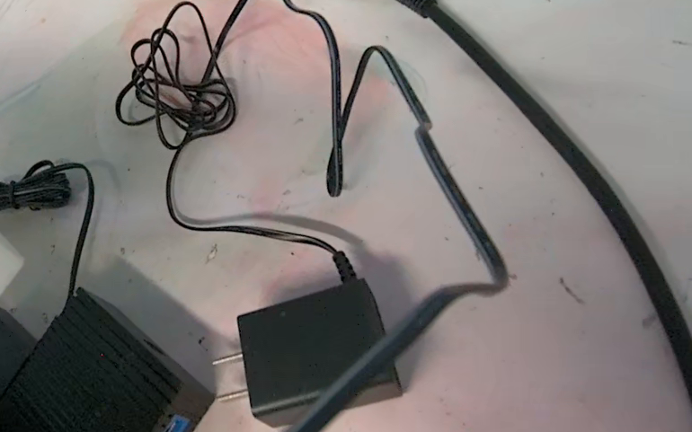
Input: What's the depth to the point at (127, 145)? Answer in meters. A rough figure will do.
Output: Approximately 0.30m.
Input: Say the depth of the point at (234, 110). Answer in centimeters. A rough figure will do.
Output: Approximately 29cm.
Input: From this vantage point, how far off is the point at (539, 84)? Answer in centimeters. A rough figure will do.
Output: Approximately 27cm.
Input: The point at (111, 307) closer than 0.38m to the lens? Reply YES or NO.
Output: YES.
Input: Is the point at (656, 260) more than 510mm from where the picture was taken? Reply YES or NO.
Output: NO.
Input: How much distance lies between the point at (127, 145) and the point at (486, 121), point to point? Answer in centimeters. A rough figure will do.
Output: Approximately 17cm.
